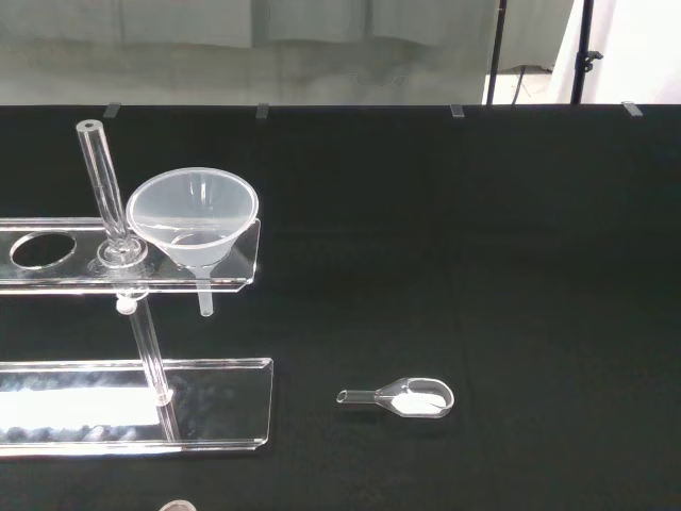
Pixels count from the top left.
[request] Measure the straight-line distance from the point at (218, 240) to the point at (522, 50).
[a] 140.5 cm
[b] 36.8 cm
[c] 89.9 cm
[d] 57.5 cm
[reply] a
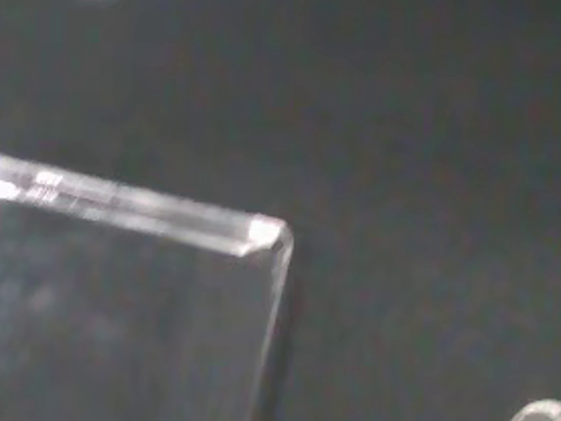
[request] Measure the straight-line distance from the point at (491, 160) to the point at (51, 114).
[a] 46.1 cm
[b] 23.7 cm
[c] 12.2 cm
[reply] c
